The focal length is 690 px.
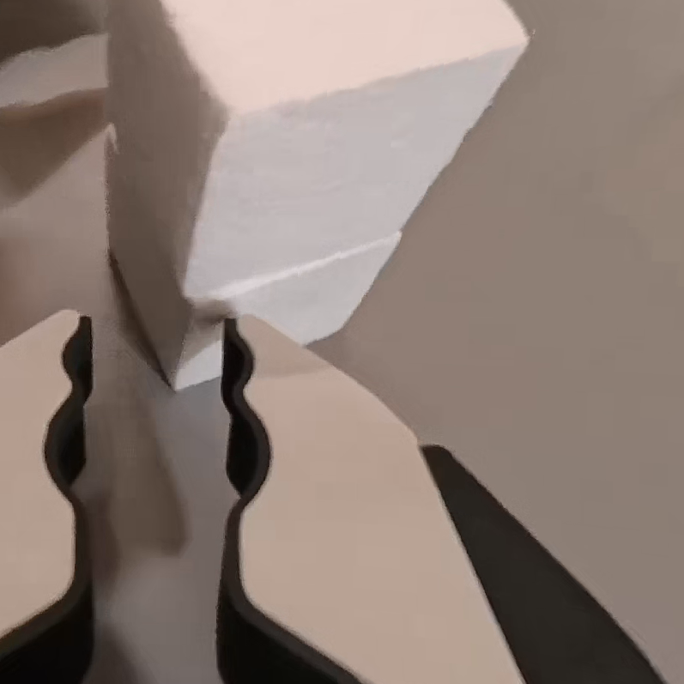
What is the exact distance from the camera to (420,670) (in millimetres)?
70

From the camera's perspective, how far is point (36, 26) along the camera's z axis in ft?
0.69

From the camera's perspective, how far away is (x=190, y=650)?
0.15 meters

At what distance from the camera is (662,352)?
22.0 cm

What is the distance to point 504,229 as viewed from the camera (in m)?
0.22

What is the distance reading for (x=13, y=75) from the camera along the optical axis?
0.654ft

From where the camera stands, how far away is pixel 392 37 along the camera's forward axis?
4.05 inches

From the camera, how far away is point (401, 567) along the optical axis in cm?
8.1

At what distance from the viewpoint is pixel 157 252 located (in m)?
0.14
